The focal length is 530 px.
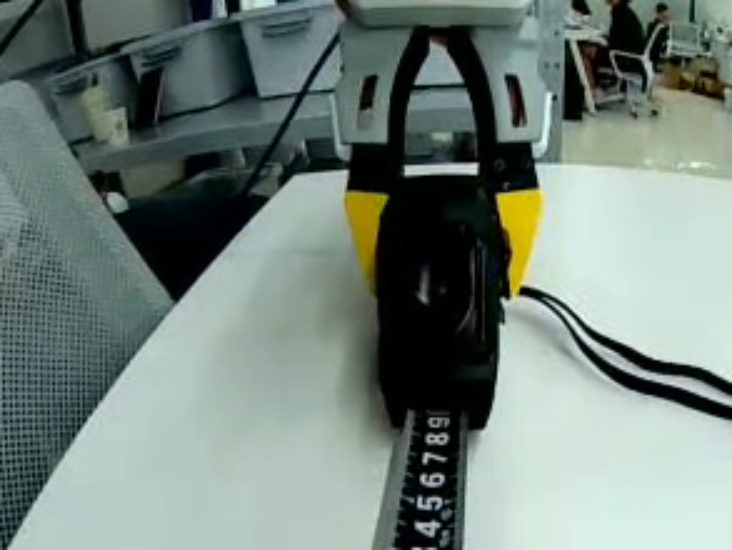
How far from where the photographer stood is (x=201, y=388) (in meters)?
0.249

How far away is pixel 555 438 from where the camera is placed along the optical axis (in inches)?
7.51

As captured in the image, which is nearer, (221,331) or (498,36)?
(498,36)

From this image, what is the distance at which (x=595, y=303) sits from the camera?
0.890 feet

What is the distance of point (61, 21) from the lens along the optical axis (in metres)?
1.480

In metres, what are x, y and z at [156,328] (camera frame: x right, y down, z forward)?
(-0.139, 0.031, 0.327)

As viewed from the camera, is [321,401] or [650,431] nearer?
[650,431]

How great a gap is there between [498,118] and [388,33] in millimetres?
65

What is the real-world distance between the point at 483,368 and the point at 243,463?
0.342 feet

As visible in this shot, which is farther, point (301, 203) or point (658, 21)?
point (658, 21)

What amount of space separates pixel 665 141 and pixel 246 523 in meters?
4.059

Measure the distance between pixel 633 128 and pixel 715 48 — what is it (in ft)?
7.844

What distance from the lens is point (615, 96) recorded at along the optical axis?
4022mm

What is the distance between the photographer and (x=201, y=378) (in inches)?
10.10

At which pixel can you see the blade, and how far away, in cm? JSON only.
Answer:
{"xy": [423, 523], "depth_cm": 13.9}

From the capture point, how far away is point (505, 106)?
22.6 centimetres

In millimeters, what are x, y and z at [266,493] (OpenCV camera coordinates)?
(-40, 82, 186)

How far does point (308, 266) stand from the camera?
348mm

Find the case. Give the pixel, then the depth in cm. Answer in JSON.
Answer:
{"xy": [438, 318], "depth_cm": 17.9}
